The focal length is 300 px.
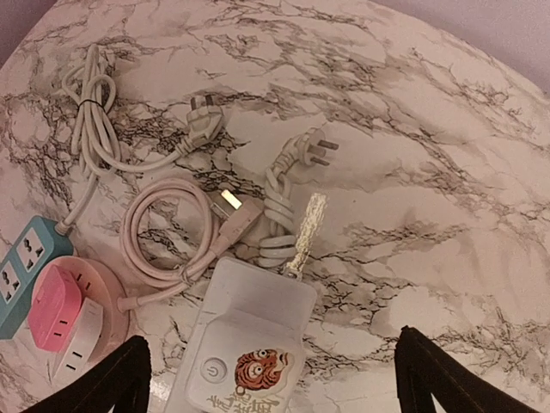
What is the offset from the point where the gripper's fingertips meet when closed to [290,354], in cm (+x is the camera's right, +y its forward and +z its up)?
(1.0, 4.6, -2.6)

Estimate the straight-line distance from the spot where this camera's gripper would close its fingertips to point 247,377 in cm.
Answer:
5.9

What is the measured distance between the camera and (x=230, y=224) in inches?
8.56

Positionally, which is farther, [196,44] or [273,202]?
[196,44]

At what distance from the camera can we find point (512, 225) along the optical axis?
0.788 feet

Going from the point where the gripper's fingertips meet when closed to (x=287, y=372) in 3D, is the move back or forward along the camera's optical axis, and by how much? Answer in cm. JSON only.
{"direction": "forward", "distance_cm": 4.3}

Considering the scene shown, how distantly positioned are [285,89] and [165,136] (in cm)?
13.1

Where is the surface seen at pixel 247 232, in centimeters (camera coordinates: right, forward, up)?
(-1.7, 25.1, -2.4)

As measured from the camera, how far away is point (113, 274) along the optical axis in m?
0.246

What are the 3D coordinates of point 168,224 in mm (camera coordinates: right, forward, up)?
(-89, 257, -18)

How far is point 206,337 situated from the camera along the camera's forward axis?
0.145 m

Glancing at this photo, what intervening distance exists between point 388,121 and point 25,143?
0.442m

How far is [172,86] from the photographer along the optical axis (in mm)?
298

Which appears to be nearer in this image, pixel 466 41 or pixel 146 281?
pixel 146 281

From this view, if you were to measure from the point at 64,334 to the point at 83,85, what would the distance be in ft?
0.816

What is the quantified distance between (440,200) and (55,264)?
366mm

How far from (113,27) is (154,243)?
1.084 feet

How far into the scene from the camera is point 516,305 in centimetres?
21.8

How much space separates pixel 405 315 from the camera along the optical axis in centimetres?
22.6

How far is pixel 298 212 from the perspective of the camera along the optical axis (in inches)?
10.01

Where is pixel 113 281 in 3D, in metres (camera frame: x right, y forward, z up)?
(-0.136, 0.231, -0.068)

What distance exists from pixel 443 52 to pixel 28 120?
0.562 metres

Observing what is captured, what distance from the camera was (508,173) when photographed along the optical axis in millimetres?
256

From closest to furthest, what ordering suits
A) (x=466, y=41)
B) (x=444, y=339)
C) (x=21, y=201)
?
1. (x=444, y=339)
2. (x=21, y=201)
3. (x=466, y=41)

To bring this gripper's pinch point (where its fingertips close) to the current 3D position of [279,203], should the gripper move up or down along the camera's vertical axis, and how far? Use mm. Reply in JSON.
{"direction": "up", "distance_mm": 53}

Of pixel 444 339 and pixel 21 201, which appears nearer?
pixel 444 339

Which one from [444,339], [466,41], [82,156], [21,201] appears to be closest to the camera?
[444,339]
